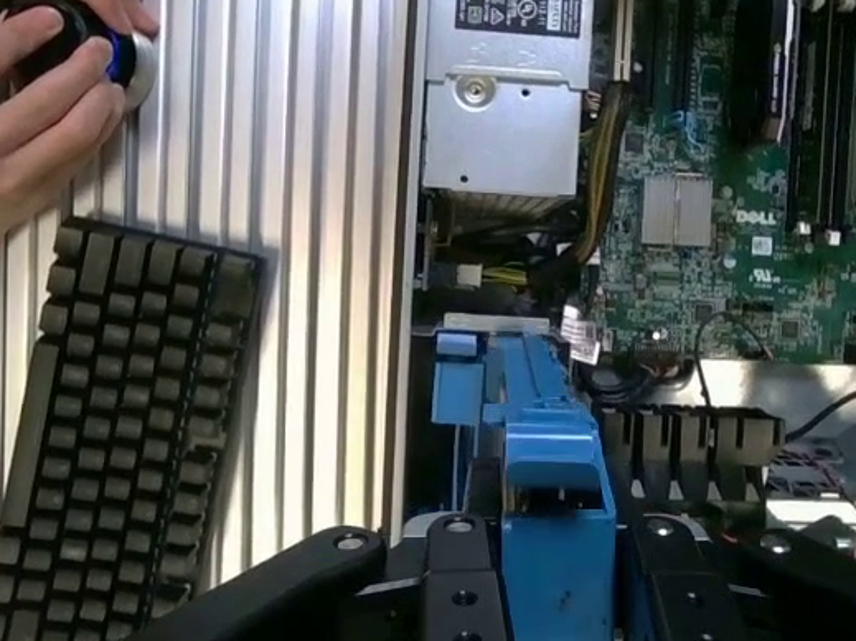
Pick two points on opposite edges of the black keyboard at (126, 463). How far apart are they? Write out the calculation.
Physical size: about 12.0 cm
Edges: (17, 440), (217, 482)
Size in the image = sqrt((217 - 17)^2 + (482 - 440)^2) = 204 px
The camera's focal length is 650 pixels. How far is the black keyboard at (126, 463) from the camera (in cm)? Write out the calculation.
Distance from the camera = focal length * physical size / size in the image = 650 * 12.0 / 204 = 38.2 cm
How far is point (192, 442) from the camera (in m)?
0.40
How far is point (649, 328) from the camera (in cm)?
41.8
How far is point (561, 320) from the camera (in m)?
0.38
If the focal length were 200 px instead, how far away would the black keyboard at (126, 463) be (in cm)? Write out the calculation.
Distance from the camera = focal length * physical size / size in the image = 200 * 12.0 / 204 = 11.8 cm
